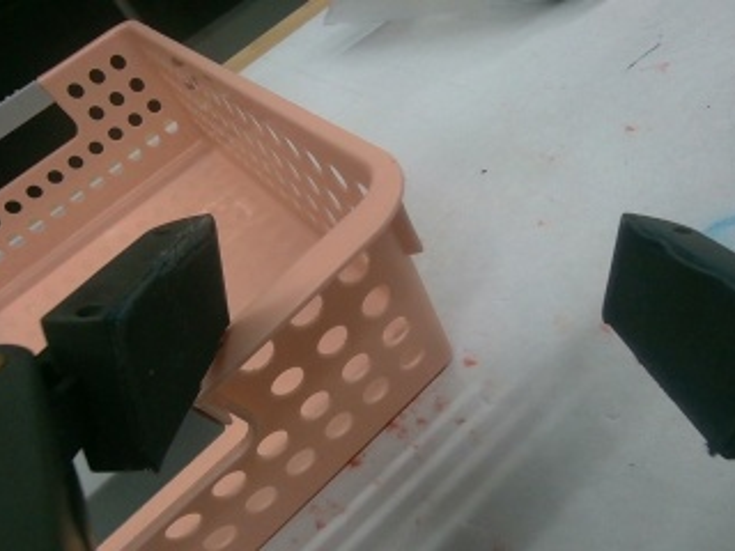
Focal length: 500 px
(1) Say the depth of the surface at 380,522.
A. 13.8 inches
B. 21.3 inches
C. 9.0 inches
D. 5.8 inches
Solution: D
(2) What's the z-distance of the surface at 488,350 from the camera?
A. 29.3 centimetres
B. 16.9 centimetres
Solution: B
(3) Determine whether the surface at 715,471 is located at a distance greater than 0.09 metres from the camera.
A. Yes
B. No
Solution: A
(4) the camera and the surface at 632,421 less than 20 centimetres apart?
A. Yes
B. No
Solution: A
